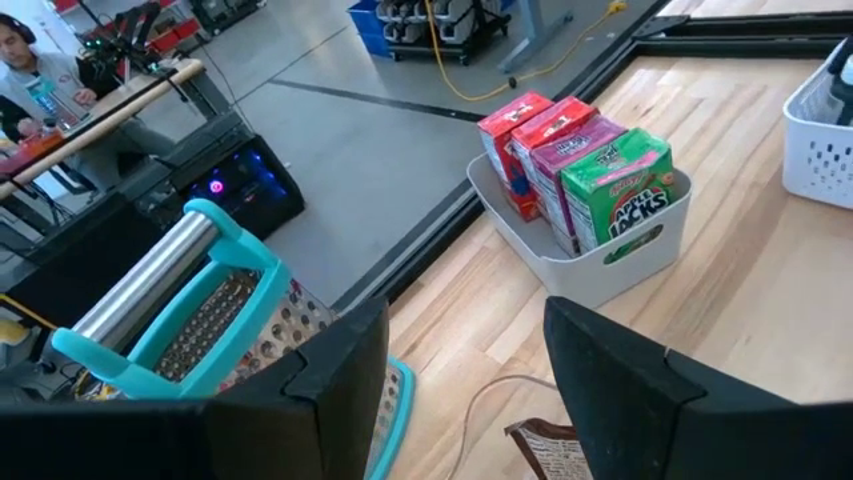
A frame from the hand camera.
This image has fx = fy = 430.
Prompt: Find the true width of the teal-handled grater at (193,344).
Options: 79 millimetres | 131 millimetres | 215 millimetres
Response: 79 millimetres

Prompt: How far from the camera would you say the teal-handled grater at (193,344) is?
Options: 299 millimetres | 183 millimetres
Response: 299 millimetres

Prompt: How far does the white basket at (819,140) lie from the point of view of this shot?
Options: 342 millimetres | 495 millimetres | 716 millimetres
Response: 342 millimetres

